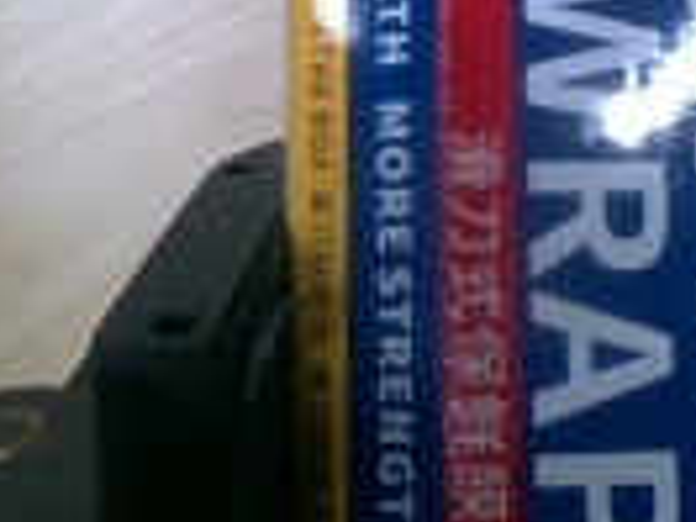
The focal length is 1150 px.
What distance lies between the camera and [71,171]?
30.0 cm

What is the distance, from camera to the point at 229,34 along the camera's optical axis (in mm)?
297

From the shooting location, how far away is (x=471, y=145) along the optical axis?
8.5 centimetres

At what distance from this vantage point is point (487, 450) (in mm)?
83

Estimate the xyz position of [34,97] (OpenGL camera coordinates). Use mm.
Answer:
(-77, 42, -297)

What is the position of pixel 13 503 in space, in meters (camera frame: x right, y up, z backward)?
(-0.018, -0.013, -0.066)

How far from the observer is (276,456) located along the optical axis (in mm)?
83

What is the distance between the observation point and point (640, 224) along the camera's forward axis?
0.083 meters

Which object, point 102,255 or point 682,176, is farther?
point 102,255

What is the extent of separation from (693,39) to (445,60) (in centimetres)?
1.9

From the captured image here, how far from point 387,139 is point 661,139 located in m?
0.021

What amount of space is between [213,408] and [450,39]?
33 millimetres

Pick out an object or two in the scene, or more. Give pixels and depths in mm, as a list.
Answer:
- box (656, 123): 84 mm

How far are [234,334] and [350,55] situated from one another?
2.3cm

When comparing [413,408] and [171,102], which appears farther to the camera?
[171,102]

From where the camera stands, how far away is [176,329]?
0.077m

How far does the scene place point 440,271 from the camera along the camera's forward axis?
8.4 centimetres
